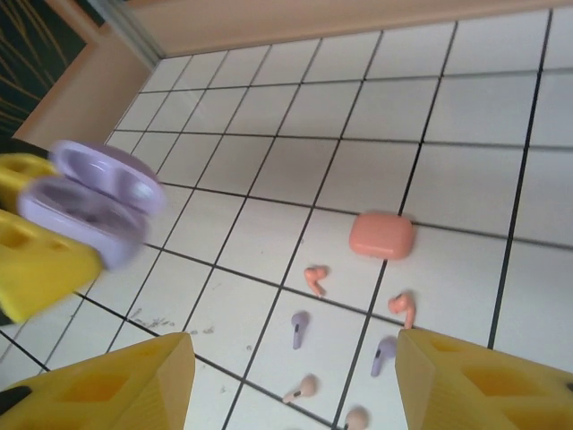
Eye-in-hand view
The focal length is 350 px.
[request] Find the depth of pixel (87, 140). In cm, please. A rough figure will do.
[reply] The depth is 73 cm.
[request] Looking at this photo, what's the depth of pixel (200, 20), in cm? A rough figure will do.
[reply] It's roughly 68 cm from the lens.
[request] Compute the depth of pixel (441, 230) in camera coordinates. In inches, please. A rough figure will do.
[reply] 13 in or so.
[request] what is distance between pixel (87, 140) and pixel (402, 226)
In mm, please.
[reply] I'd say 682 mm.
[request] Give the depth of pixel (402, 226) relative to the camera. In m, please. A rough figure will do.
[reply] It's 0.34 m away.
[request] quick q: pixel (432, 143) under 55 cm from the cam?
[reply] yes
